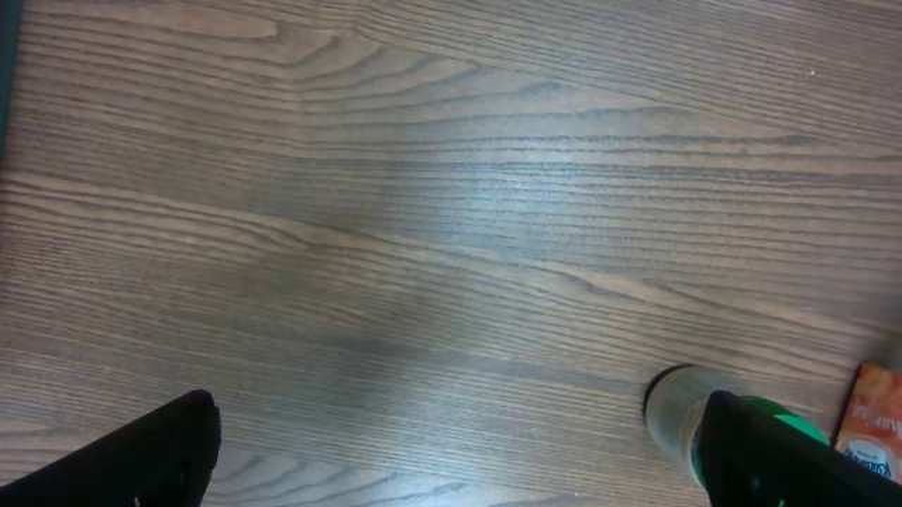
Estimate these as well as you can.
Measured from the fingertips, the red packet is 37.3 cm away.
